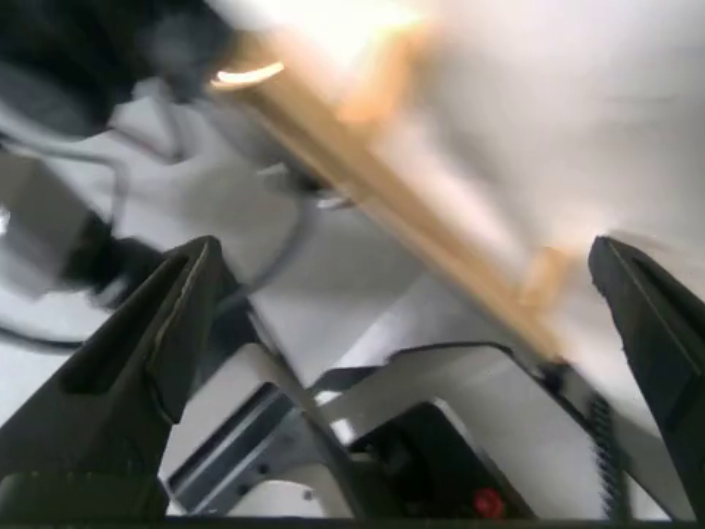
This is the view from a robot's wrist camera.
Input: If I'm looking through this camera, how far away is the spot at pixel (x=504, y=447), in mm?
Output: 494mm.
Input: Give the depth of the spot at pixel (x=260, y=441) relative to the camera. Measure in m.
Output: 0.378m.
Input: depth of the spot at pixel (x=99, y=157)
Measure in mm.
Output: 568mm.
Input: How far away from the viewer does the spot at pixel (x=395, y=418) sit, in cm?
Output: 56.8cm.
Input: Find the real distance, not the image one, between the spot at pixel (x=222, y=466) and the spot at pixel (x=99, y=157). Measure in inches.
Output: 15.4in.
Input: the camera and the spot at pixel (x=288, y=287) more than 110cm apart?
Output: No.
